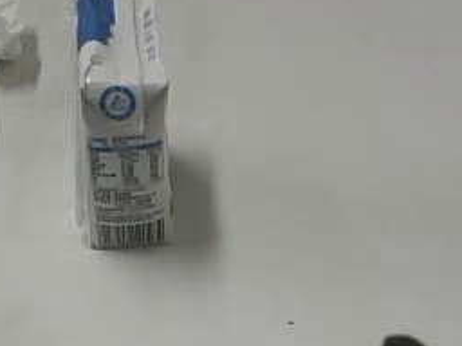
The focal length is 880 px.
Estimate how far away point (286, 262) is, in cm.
38.3
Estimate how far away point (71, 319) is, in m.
0.362
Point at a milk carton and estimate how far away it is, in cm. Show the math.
Location: (120, 72)
Edges: (74, 117), (164, 113)
Span in pixels = √((164 − 74)² + (117 − 113)²) = 90 px
True span ≈ 3.2 cm
Depth = focal length × true span ÷ span in pixels = 880 × 3.2 ÷ 90 = 31.3 cm
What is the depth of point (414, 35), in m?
0.488
